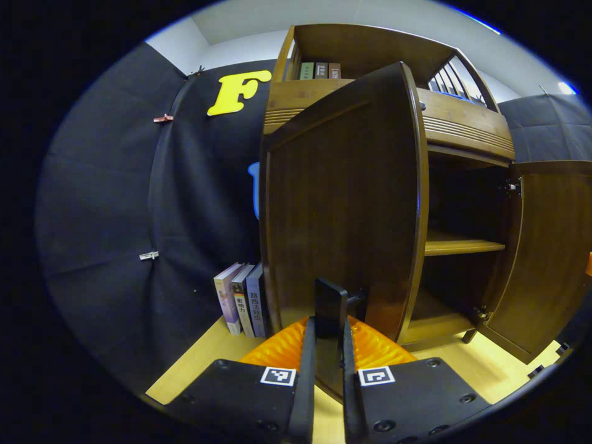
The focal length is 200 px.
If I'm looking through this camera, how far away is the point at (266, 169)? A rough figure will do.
35 centimetres.
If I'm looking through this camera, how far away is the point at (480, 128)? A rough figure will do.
23 centimetres.
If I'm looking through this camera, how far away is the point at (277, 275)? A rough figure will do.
36 centimetres.
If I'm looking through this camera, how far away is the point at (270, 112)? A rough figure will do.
32 centimetres.
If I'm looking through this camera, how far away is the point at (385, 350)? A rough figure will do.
7 centimetres.
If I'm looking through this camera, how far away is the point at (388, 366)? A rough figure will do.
5 centimetres.
